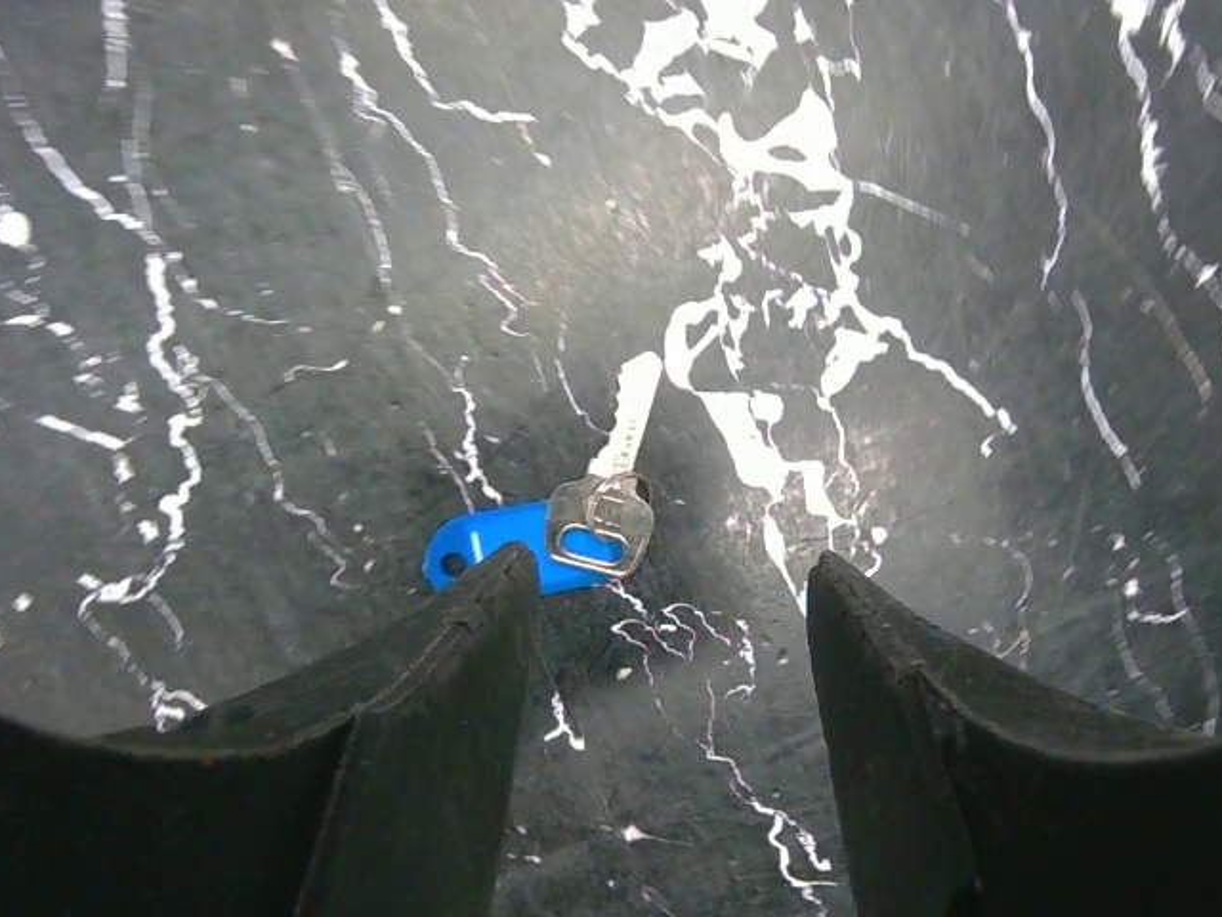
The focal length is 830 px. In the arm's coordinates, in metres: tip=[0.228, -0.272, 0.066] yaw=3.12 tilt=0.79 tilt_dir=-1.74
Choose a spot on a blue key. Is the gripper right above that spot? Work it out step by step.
Blue key: pixel (474, 533)
Spot straight below the gripper: (644, 523)
Error right in the picture ≈ -0.040 m
Error up in the picture ≈ -0.003 m
Picture right, in the arm's axes = (cos(yaw), sin(yaw)) = (cos(3.12), sin(3.12)) = (-1.000, 0.022)
Picture up, in the arm's axes = (-sin(yaw), cos(yaw)) = (-0.022, -1.000)
Move = error right * picture right + error up * picture up = -0.040 * (-1.000, 0.022) + (-0.003) * (-0.022, -1.000) = (0.040, 0.002) m
New position = tip + move = (0.228, -0.272) + (0.040, 0.002) = (0.268, -0.270) m
Length of the move = sqrt(0.040^2 + 0.002^2) = 0.040 m
Lined up (within 0.02 m)? 0.040 >= 0.02, so no
